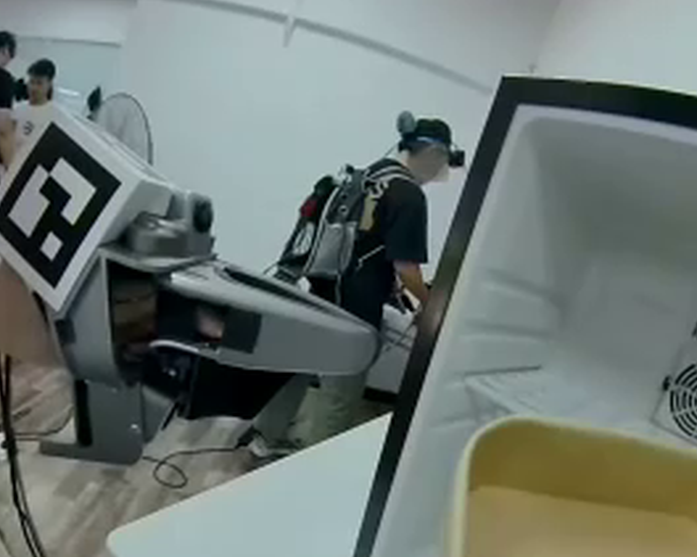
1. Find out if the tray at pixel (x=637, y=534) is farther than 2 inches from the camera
yes
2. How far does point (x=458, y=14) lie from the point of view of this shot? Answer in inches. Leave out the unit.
90.5
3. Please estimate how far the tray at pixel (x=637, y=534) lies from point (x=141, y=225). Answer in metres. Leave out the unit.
0.262
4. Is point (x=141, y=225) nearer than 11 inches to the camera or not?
yes
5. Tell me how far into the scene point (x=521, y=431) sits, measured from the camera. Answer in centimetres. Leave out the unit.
12.2
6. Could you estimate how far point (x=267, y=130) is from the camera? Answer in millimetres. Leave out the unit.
2385
